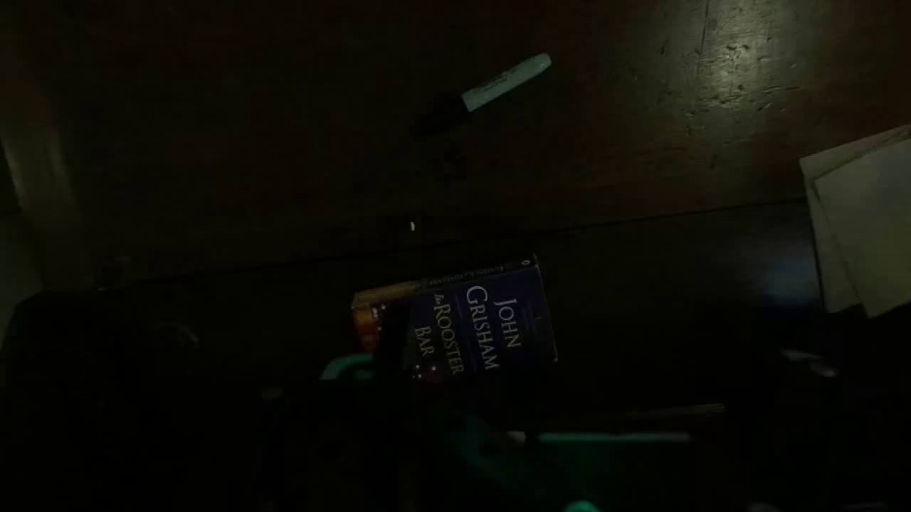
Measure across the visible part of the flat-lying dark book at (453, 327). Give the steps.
Actual size: about 11.0 cm
Endpoints: (443, 276), (463, 376)
Size in pixels = sqrt((463 - 443)^2 + (376 - 276)^2) = 102 px
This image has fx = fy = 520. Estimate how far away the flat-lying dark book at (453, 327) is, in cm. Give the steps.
Distance = focal length * actual size / size in pixels = 520 * 11.0 / 102 = 56.1 cm
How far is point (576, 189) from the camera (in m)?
0.509
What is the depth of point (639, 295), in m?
0.541
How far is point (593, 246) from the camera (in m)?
0.527
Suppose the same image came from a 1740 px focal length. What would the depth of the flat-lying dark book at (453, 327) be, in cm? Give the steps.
Distance = focal length * actual size / size in pixels = 1740 * 11.0 / 102 = 187.6 cm
